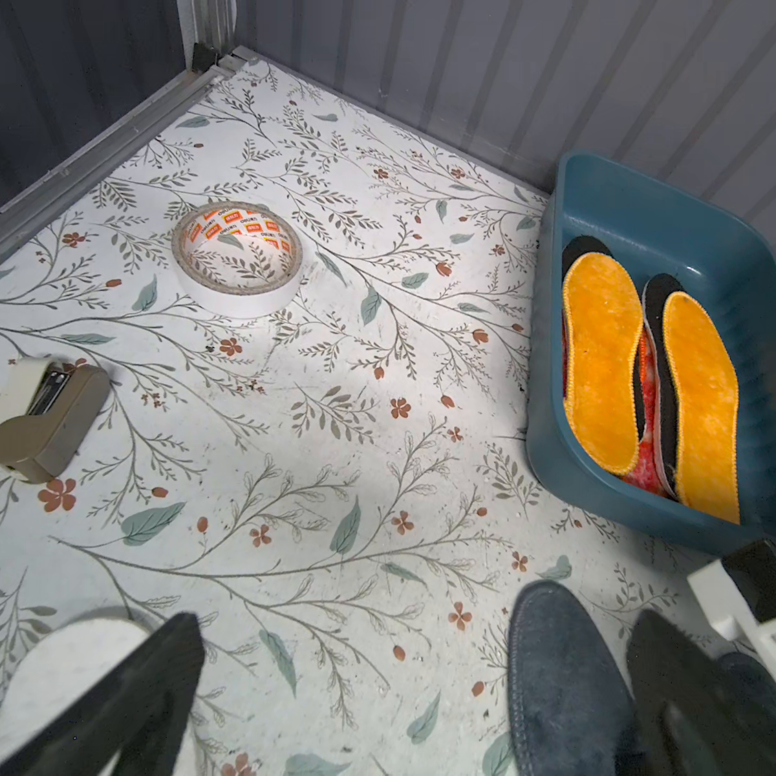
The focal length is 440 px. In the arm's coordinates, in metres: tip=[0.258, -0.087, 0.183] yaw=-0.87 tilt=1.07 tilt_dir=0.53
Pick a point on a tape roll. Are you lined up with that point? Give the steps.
Tape roll: pixel (239, 265)
Going straight down, the gripper lands at: (324, 667)
Error right in the picture ≈ -0.093 m
Error up in the picture ≈ 0.253 m
Picture right, in the arm's axes = (cos(yaw), sin(yaw)) = (cos(-0.87), sin(-0.87)) = (0.645, -0.764)
Picture up, in the arm's axes = (-sin(yaw), cos(yaw)) = (0.764, 0.645)
Move = error right × picture right + error up × picture up = -0.093 × (0.645, -0.764) + 0.253 × (0.764, 0.645) = (0.133, 0.234) m
Target = tip + move = (0.258, -0.087) + (0.133, 0.234) = (0.391, 0.147) m
Distance to move = √(0.133² + 0.234²) = 0.269 m
Lined up (within 0.02 m)? 0.269 ≥ 0.02, so no
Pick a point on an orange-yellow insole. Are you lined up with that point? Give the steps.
Orange-yellow insole: pixel (705, 376)
Going straight down, the gripper lands at: (324, 667)
Error right in the picture ≈ 0.302 m
Error up in the picture ≈ 0.203 m
Picture right, in the arm's axes = (cos(yaw), sin(yaw)) = (cos(-0.87), sin(-0.87)) = (0.645, -0.764)
Picture up, in the arm's axes = (-sin(yaw), cos(yaw)) = (0.764, 0.645)
Move = error right × picture right + error up × picture up = 0.302 × (0.645, -0.764) + 0.203 × (0.764, 0.645) = (0.350, -0.100) m
Target = tip + move = (0.258, -0.087) + (0.350, -0.100) = (0.608, -0.187) m
Distance to move = √(0.350² + (-0.100)²) = 0.364 m
Lined up (within 0.02 m)? 0.364 ≥ 0.02, so no
